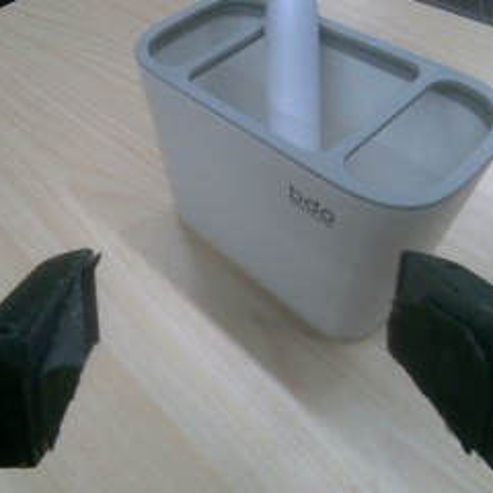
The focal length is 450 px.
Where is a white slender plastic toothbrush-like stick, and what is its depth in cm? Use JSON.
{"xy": [284, 23], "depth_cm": 19.5}
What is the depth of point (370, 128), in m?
0.156
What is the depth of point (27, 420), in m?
0.067
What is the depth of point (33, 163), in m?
0.324
